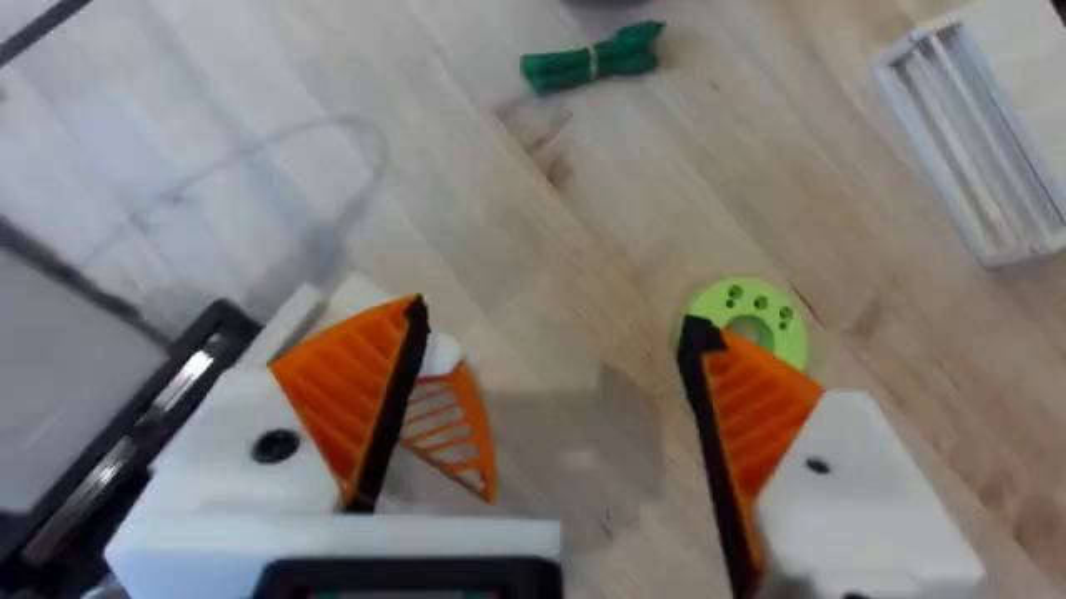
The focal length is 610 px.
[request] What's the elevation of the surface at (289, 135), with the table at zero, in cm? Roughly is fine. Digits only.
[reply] 0
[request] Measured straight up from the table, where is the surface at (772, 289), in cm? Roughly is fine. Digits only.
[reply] 2
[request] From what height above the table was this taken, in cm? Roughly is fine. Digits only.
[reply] 40
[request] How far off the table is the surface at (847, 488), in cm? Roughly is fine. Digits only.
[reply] 31
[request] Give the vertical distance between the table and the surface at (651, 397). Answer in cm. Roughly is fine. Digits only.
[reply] 0
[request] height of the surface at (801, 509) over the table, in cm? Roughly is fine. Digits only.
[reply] 31
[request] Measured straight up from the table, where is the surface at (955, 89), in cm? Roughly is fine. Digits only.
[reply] 3
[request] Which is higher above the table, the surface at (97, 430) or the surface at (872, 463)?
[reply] surface at (872, 463)
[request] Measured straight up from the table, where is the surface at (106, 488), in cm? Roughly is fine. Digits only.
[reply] 19
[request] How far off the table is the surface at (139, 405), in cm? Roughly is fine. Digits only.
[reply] 20
